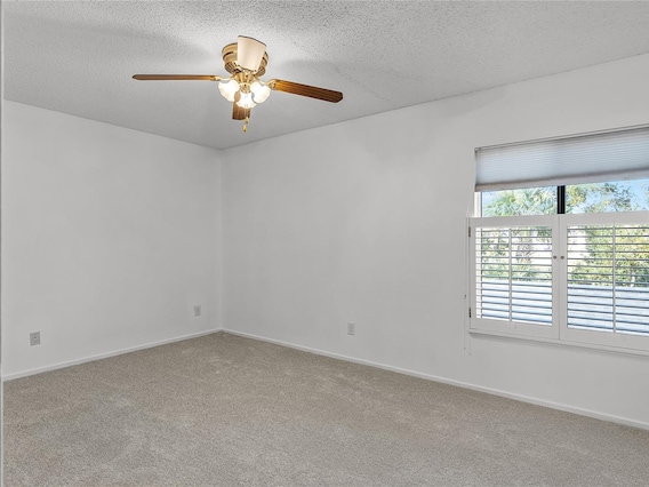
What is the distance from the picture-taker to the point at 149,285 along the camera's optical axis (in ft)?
15.5

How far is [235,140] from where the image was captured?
4.98 m

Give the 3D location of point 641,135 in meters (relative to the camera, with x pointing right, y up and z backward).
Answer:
(2.13, 0.73, -2.70)

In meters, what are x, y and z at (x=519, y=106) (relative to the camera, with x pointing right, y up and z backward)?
(1.51, 1.06, -3.14)

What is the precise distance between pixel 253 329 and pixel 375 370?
6.07 feet

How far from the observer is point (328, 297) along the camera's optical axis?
435 cm

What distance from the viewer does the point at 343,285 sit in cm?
424

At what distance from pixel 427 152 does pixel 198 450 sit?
9.42ft

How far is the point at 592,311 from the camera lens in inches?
111

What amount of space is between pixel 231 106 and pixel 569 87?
2767mm

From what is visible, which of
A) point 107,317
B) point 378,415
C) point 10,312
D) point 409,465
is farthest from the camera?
point 107,317

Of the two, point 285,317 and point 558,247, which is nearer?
point 558,247

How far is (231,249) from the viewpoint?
17.6 ft

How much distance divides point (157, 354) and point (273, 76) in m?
3.05

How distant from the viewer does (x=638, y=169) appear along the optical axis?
272 cm

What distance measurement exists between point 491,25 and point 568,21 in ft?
1.38

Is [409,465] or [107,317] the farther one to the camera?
[107,317]

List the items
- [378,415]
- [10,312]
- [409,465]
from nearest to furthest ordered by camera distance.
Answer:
[409,465]
[378,415]
[10,312]

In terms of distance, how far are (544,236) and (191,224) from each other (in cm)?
392

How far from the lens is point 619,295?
107 inches

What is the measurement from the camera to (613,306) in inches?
108

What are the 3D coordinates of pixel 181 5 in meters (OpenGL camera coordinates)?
(-0.75, 1.24, -2.18)
